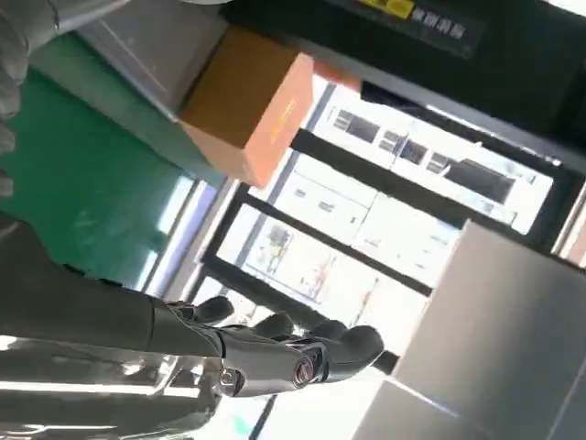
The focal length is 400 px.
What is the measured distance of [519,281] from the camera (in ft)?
8.248

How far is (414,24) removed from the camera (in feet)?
1.554

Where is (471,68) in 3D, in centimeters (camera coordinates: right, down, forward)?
(20.6, -17.6, 46.5)

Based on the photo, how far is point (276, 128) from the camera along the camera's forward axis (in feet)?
2.074

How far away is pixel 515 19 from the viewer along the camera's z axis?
1.500 ft

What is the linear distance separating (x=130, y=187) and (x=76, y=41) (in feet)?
0.963

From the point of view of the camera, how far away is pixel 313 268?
305.9 cm

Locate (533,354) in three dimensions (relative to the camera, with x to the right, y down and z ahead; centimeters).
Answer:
(146.3, 81.9, 244.2)

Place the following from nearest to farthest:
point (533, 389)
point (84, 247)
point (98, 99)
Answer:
point (98, 99)
point (84, 247)
point (533, 389)

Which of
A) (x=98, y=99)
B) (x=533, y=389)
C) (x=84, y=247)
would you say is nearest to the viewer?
(x=98, y=99)

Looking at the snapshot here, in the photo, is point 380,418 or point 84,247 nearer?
point 84,247

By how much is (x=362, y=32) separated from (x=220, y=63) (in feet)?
0.647

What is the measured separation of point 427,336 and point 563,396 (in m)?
0.839

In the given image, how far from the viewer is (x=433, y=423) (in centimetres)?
244.2

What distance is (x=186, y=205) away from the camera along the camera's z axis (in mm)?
821

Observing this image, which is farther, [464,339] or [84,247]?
[464,339]

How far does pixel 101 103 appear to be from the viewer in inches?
16.98

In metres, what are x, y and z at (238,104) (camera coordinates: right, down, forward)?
(-0.077, -0.161, 0.554)

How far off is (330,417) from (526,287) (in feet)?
5.211

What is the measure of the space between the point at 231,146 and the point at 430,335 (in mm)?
2335

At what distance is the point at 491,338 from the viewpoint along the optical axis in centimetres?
248.1

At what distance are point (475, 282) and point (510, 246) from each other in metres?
0.322

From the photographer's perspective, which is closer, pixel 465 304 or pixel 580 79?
pixel 580 79
